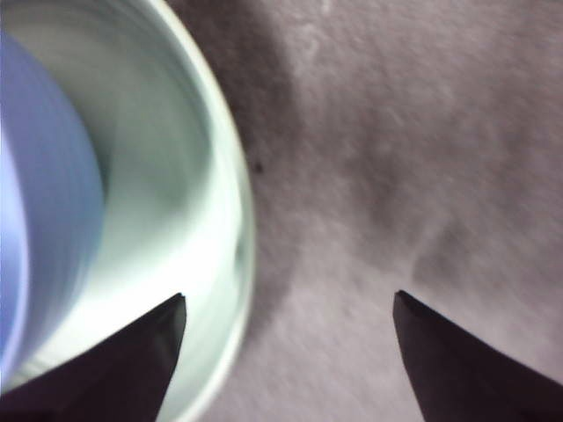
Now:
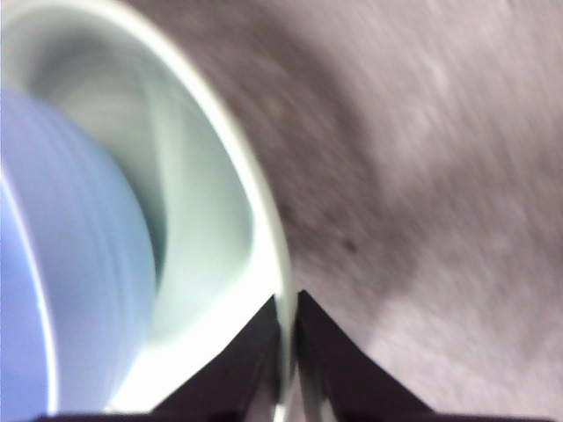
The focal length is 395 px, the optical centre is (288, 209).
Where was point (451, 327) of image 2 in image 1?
[349, 229]
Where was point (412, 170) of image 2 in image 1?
[308, 89]
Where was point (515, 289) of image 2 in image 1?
[397, 187]
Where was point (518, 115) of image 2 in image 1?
[391, 33]
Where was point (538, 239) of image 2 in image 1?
[412, 141]
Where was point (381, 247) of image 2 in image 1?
[286, 165]
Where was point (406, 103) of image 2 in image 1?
[299, 27]
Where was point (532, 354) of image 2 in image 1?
[414, 242]
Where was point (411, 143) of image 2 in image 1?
[305, 64]
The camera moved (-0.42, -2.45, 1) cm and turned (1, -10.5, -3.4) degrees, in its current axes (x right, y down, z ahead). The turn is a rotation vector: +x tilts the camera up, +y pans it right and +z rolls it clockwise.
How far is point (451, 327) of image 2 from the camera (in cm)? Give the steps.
In image 1: (349, 229)
Lens distortion: small
Corrected for the turn = (349, 229) rotated by (-1, 10.5, 3.4) degrees = (425, 243)
Disparity in y = 243 − 327 = -84 px
Pixels from centre = 243 − 209 = 34 px
Depth = (focal length × move down − pixels from centre × move ahead) / disparity = (395 × (-2.45) − 34 × 1) / (-84) = (-967.75 − 34) / (-84) = -1001.75 / (-84) = 11.9 cm
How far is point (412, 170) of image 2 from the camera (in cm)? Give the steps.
In image 1: (308, 89)
Lens distortion: small
Corrected for the turn = (308, 89) rotated by (-1, 10.5, 3.4) degrees = (389, 97)
Disparity in y = 97 − 170 = -73 px
Pixels from centre = 97 − 209 = -112 px
Depth = (focal length × move down − pixels from centre × move ahead) / disparity = (395 × (-2.45) − (-112) × 1) / (-73) = (-967.75 − (-112)) / (-73) = -855.75 / (-73) = 11.7 cm
